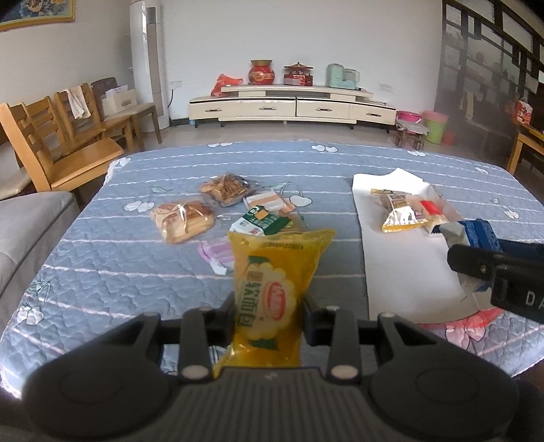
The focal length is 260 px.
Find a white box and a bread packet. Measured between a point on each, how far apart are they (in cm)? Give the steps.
White box: at (119, 102), depth ~ 171.8 cm
Bread packet: at (182, 220), depth ~ 34.0 cm
Difference in the image plane ~ 169.2 cm
Depth difference = 171.8 - 34.0 = 137.8 cm
Distance = sqrt(difference in the image plane**2 + depth difference**2) = sqrt(169.2**2 + 137.8**2) = 218.2 cm
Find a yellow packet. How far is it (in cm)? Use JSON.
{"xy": [274, 267], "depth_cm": 12.6}
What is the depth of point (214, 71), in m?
2.317
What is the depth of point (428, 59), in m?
2.039
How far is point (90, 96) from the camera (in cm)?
148.8
